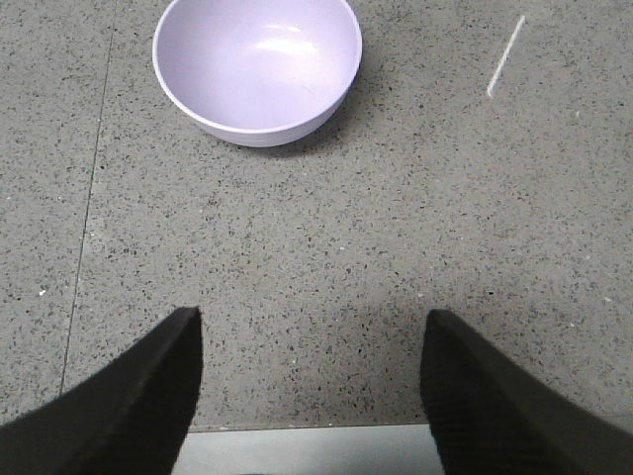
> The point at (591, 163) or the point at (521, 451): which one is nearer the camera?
The point at (521, 451) is closer.
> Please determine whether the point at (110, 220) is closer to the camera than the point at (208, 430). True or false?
false
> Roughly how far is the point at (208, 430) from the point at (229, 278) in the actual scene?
That's roughly 0.090 m.
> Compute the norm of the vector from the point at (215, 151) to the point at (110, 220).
My estimate is 0.084 m.
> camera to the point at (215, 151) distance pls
The point at (215, 151) sits about 0.348 m away.
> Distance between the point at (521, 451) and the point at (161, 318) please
Close to 0.269 m.
